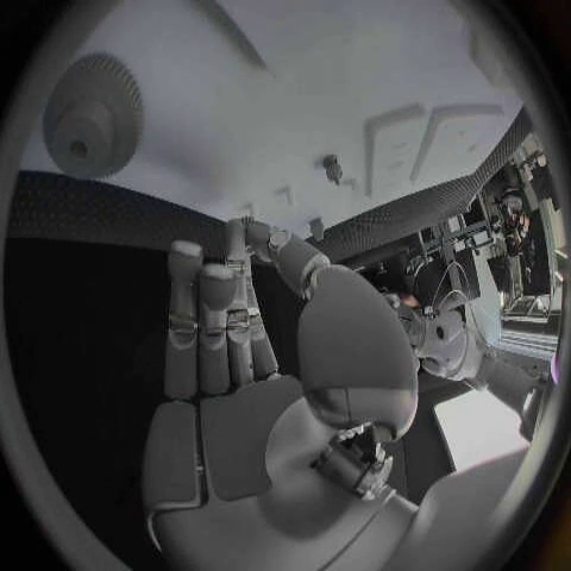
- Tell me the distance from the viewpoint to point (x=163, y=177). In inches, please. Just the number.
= 3.5
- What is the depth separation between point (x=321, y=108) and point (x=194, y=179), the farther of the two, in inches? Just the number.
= 1.1
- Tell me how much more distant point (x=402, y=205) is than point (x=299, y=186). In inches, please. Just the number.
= 3.5
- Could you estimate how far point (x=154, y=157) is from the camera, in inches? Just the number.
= 2.8
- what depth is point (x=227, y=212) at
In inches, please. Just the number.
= 6.2
